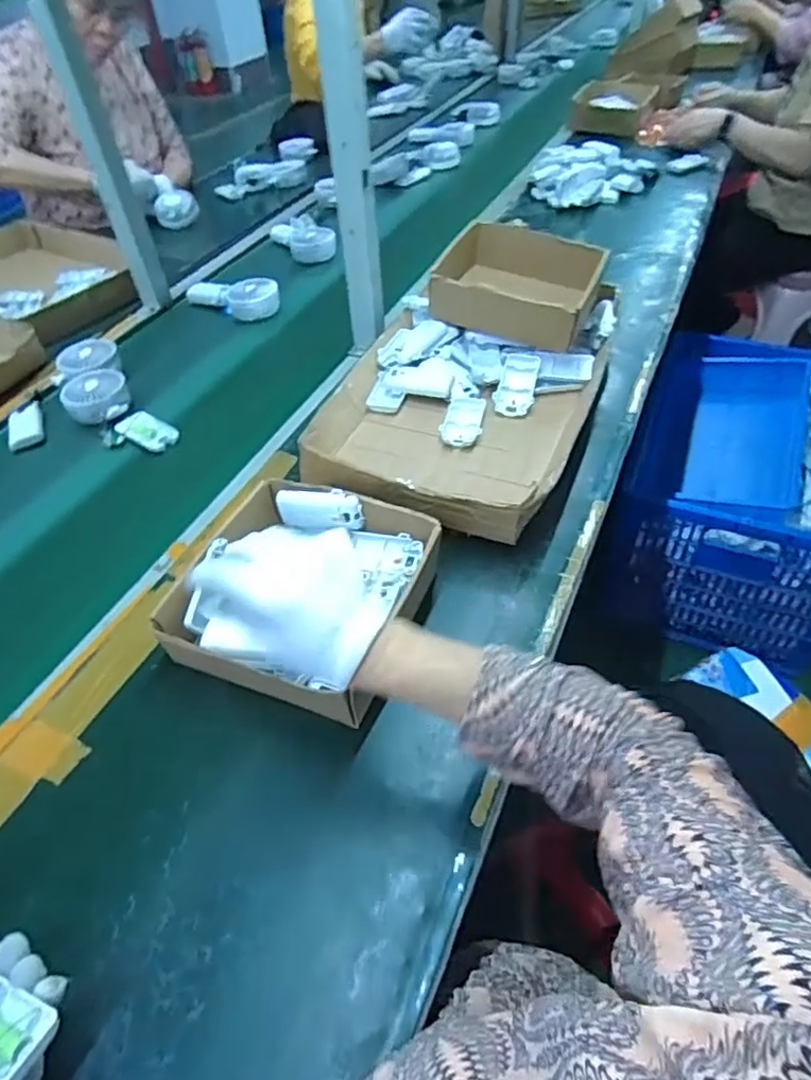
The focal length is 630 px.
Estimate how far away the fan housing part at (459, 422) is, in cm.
82.4
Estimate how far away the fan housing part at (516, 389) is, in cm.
84.0
